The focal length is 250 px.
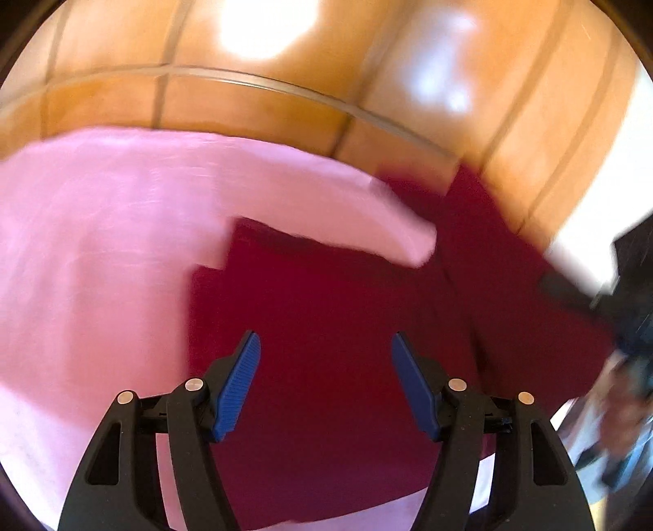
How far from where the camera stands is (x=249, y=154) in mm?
394

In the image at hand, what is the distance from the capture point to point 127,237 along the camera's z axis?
19.6 cm

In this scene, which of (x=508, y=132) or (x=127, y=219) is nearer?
(x=127, y=219)

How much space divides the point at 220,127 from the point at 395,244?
0.409 metres

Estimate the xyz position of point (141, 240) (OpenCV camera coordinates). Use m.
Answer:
(-0.186, -0.031, 0.202)

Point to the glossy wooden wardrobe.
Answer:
[261, 32]

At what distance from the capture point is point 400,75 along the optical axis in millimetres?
382

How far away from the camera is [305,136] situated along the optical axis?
0.467 metres

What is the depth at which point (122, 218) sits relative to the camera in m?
0.206

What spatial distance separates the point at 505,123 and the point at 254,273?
710 mm

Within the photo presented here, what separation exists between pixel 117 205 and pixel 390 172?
55.2 cm

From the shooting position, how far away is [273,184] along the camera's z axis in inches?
14.05

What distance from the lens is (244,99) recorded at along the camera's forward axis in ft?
1.261

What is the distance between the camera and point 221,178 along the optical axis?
316 millimetres

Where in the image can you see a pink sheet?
[102, 253]

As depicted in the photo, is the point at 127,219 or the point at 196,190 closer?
the point at 127,219

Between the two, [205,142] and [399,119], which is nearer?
[205,142]

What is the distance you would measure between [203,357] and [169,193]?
213 millimetres

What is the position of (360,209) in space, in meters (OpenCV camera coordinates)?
(0.059, -0.104, 0.410)
